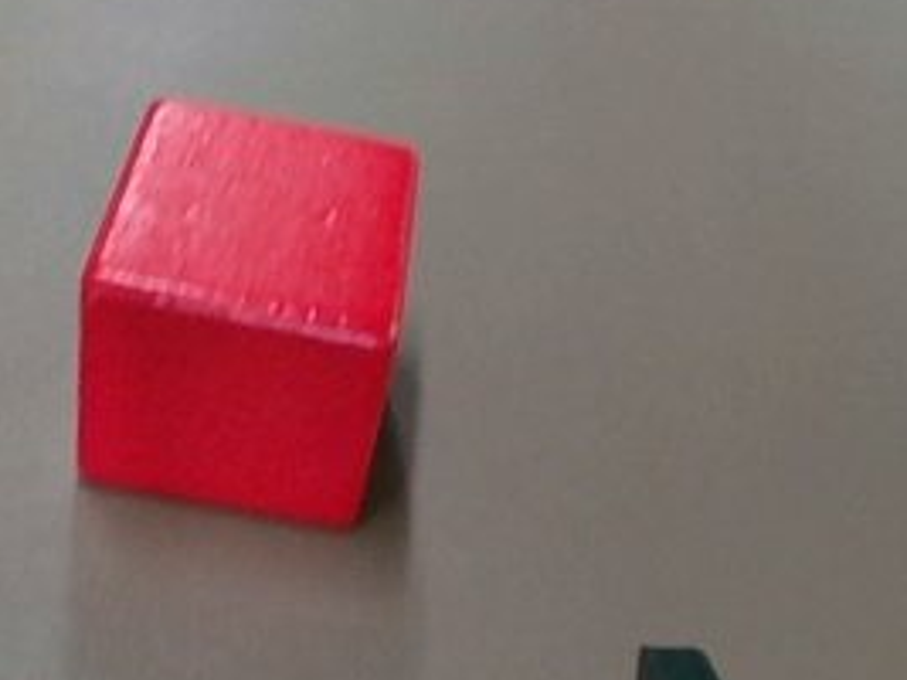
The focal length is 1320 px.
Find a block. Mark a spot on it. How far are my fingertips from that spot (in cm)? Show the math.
Where the fingertips would meet: at (251, 678), depth ≈ 16.4 cm
Block: at (242, 283), depth ≈ 20.0 cm
Forward = object depth - fingertip depth = 20.0 - 16.4 = 3.6 cm
Right of the fingertips ≈ -0.3 cm
Down from the fingertips ≈ -4.7 cm
Distance = sqrt(forward^2 + right^2 + down^2) = sqrt(3.6^2 + (-0.3)^2 + (-4.7)^2) = 5.9 cm
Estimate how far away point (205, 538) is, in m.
0.22
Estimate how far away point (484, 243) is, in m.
0.29
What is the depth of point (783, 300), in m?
0.29
